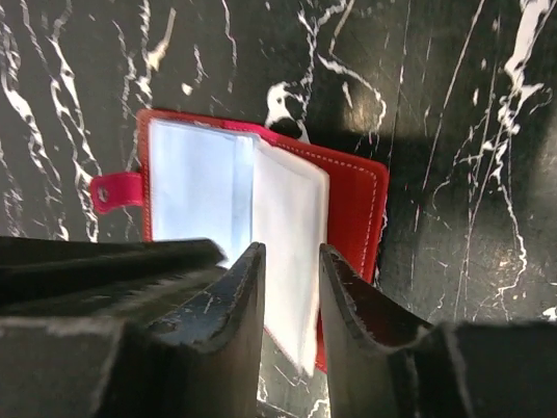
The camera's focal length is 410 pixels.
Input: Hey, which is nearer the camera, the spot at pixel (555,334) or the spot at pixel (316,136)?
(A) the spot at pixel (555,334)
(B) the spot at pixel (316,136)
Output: (A) the spot at pixel (555,334)
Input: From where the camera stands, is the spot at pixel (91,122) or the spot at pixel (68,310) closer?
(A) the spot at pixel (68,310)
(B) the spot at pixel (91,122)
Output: (A) the spot at pixel (68,310)
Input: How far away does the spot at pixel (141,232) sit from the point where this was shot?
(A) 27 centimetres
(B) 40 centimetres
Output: (A) 27 centimetres
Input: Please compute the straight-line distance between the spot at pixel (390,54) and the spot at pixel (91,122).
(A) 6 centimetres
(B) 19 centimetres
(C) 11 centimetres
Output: (B) 19 centimetres
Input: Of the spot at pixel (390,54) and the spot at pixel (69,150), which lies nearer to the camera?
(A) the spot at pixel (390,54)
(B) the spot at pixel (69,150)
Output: (A) the spot at pixel (390,54)
